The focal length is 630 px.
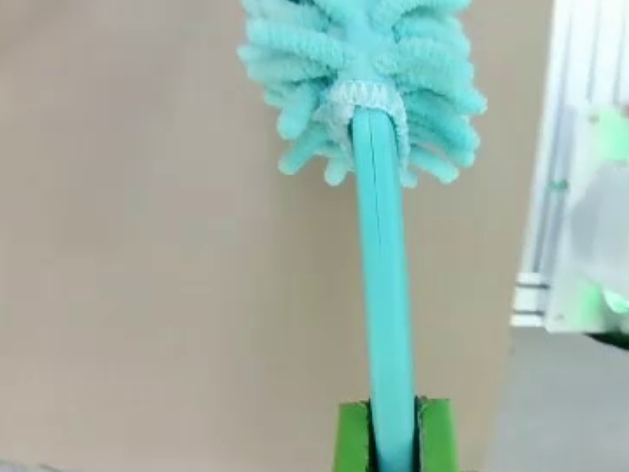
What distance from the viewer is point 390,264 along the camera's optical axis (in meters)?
0.134

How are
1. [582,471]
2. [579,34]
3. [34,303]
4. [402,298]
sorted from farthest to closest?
[582,471] → [579,34] → [34,303] → [402,298]

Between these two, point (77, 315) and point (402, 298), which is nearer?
point (402, 298)

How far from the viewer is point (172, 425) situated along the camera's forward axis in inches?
18.92

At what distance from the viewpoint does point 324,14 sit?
0.141 meters

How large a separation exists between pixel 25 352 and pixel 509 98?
0.412 metres

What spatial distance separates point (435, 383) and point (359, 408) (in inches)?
14.55

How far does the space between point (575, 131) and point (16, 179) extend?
1.621 feet

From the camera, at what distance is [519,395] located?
1.475 meters

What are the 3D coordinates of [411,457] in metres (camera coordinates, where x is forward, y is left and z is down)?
(0.128, -0.020, 0.047)

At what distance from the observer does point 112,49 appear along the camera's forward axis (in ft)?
1.337

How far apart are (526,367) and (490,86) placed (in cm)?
117.9

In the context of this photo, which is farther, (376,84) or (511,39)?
(511,39)

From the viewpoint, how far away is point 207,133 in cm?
42.7

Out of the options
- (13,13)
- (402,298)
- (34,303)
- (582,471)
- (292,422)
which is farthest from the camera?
(582,471)

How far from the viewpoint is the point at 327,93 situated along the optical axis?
0.465 feet

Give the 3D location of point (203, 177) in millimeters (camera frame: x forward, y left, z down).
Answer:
(434, 77, -41)

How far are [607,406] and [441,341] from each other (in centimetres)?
127.8

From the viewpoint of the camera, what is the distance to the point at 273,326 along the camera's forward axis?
465mm

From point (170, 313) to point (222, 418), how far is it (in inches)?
3.76

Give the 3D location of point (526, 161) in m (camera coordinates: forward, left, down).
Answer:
(0.444, -0.154, -0.055)

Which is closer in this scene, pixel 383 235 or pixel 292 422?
pixel 383 235

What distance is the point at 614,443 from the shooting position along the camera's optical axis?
5.038 feet
